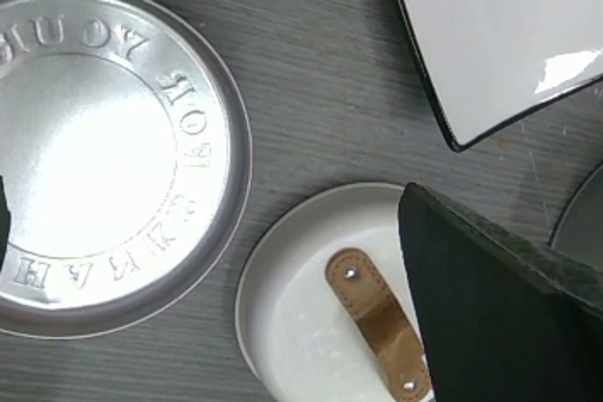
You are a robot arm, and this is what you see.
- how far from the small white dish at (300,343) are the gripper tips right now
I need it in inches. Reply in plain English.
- The distance separating the small white dish at (300,343) from the fingertips is 6 in.
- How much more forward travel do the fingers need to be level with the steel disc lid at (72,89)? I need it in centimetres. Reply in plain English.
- Projected onto the approach axis, the distance from the fingertips to the steel disc lid at (72,89) comes to 8 cm.
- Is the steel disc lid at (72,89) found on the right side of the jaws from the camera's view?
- no
